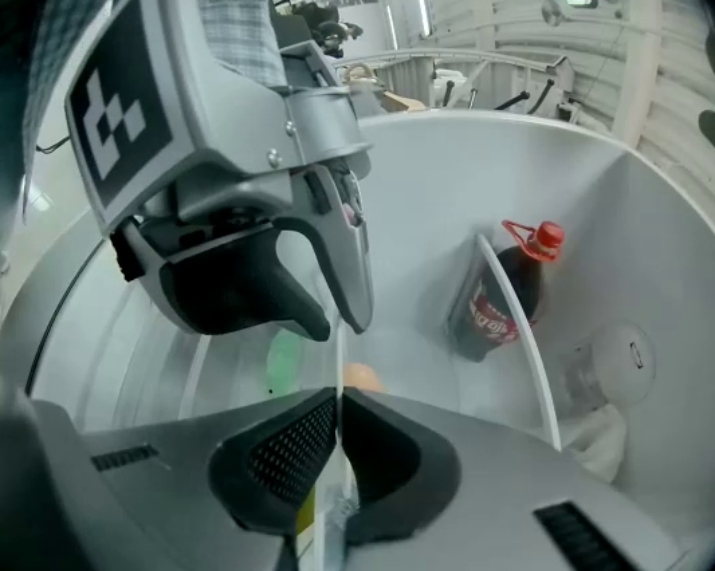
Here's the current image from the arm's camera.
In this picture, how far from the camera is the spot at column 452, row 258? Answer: It's roughly 11.4 inches from the lens.
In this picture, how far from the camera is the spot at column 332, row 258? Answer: It's roughly 4.8 inches from the lens.
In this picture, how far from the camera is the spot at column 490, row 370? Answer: It's roughly 15.1 inches from the lens.
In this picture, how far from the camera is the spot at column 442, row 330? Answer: It's roughly 17.9 inches from the lens.
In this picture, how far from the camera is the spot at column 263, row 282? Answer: It's roughly 4.7 inches from the lens.
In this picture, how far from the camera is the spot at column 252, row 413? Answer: It's roughly 2.2 inches from the lens.
